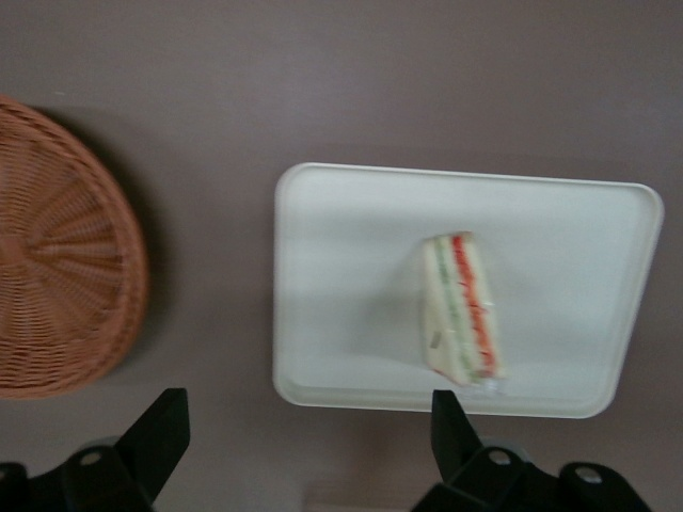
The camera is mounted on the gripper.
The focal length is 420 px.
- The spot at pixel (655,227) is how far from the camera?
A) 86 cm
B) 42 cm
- B
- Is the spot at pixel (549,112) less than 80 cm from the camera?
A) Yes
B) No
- A
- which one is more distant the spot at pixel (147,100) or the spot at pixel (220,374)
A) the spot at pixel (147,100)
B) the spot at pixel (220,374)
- B
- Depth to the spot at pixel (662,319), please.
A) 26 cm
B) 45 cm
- B
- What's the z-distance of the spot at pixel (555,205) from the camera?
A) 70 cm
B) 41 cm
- B
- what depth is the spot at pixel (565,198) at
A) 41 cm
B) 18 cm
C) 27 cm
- A
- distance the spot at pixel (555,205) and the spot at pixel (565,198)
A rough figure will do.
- 1 cm
